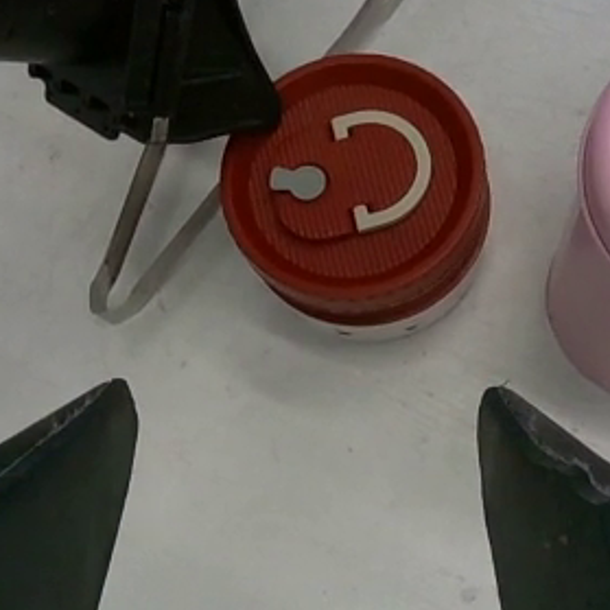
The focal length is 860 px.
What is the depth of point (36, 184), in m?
0.475
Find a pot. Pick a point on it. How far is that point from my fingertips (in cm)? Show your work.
Where the fingertips would meet: at (303, 408), depth ≈ 14.9 cm
Pot: at (357, 202), depth ≈ 37.5 cm
Ahead = object depth - fingertip depth = 37.5 - 14.9 = 22.6 cm
Right of the fingertips ≈ 1.4 cm
Down from the fingertips ≈ -6.5 cm
Total distance = sqrt(ahead^2 + right^2 + down^2) = sqrt(22.6^2 + 1.4^2 + (-6.5)^2) = 23.6 cm
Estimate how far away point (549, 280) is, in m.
0.399
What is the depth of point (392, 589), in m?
0.393
